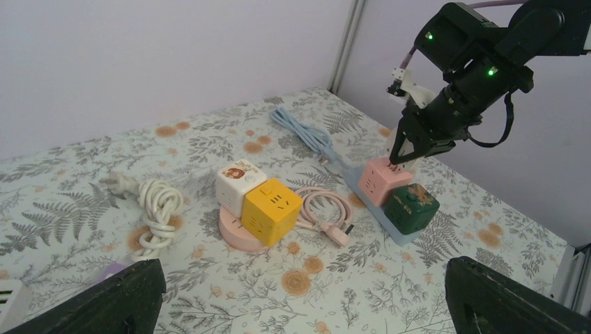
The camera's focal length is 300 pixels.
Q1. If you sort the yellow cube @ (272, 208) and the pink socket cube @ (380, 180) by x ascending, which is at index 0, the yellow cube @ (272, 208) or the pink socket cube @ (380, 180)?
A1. The yellow cube

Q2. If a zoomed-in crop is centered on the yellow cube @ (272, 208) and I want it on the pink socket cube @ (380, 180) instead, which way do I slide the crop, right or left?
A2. Right

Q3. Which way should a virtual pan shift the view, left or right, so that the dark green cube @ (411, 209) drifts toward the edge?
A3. Left

